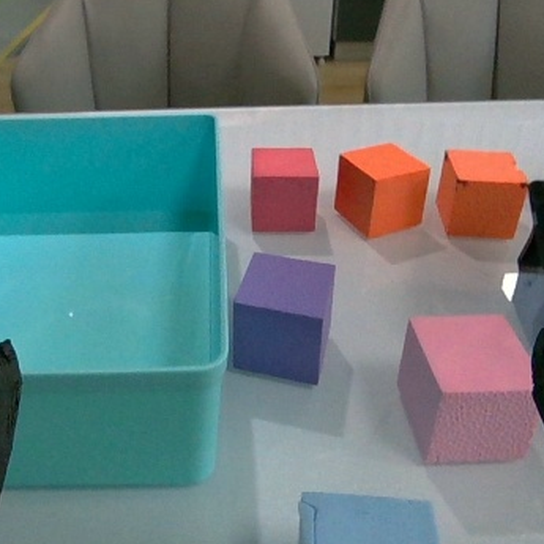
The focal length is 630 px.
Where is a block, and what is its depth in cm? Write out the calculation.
Pixel: (465, 366)
Opposite edges: (467, 316), (467, 462)
Size in pixels = 462 - 316 = 146 px
Physical size ~ 8.4 cm
Distance = focal length * physical size / size in pixels = 630 * 8.4 / 146 = 36.2 cm
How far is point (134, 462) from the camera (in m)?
0.341
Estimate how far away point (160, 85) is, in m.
1.051
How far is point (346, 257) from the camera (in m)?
0.551
